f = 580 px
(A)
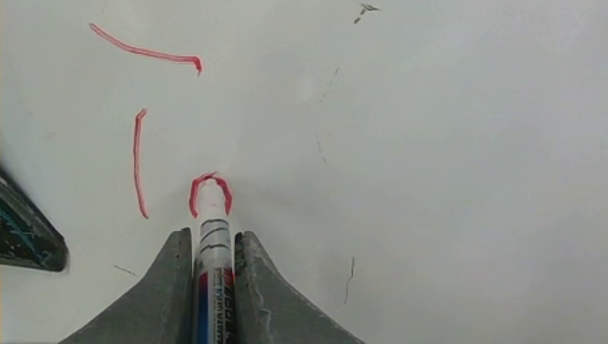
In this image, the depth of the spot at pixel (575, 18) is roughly 15.4 cm.
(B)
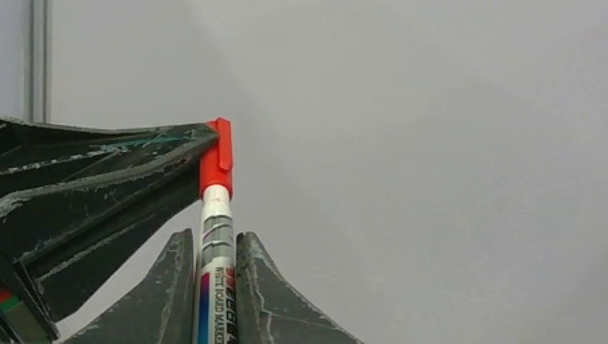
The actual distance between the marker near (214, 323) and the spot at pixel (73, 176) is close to 10.5 cm.
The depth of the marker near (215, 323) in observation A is 10.9 cm.
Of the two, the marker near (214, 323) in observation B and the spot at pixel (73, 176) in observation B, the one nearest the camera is the marker near (214, 323) in observation B.
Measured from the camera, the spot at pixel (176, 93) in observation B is 83.2 cm away.
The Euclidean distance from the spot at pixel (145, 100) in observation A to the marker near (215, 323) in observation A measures 10.8 cm.
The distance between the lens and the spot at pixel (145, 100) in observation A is 19.5 cm.
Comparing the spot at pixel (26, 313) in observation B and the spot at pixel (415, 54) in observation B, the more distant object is the spot at pixel (415, 54) in observation B.
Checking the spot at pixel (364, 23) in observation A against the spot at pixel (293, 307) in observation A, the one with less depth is the spot at pixel (293, 307) in observation A.
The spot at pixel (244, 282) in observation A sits 10.7 cm from the camera.
